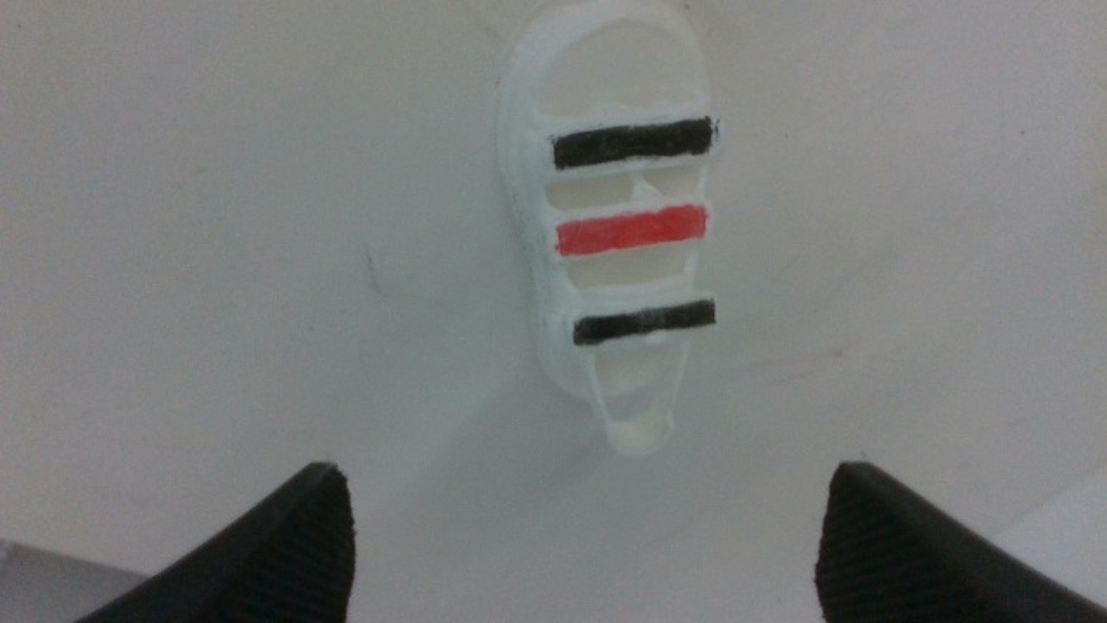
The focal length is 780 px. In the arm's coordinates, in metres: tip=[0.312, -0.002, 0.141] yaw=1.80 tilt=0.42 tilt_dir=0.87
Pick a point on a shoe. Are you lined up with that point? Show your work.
Shoe: at (609, 218)
Where the gripper would land: (464, 146)
Error right in the image ≈ 0.029 m
Error up in the image ≈ -0.004 m
Image right, in the arm's axes = (cos(yaw), sin(yaw)) = (cos(1.80), sin(1.80)) = (-0.227, 0.974)
Image up, in the arm's axes = (-sin(yaw), cos(yaw)) = (-0.974, -0.227)
Move = error right * image right + error up * image up = 0.029 * (-0.227, 0.974) + (-0.004) * (-0.974, -0.227) = (-0.003, 0.029) m
Goal = tip + move = (0.312, -0.002) + (-0.003, 0.029) = (0.309, 0.027) m
Length of the move = sqrt((-0.003)^2 + 0.029^2) = 0.029 m
Lined up (within 0.02 m)? 0.029 >= 0.02, so no
